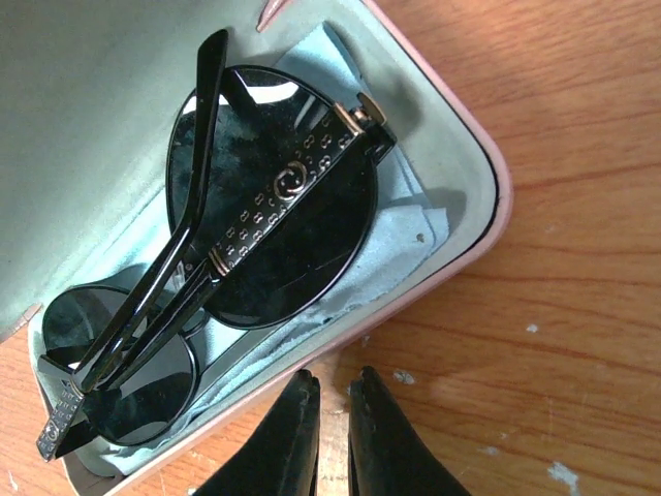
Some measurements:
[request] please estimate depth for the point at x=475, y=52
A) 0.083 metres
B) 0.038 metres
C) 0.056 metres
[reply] A
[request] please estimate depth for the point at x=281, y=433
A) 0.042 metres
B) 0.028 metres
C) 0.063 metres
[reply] C
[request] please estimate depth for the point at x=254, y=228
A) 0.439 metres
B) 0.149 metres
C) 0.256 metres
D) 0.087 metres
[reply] D
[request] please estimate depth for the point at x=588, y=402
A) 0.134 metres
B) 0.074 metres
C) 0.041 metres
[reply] B
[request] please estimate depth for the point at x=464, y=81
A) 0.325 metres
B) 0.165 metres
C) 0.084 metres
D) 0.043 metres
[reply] C
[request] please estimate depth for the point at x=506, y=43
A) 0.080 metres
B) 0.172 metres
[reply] A
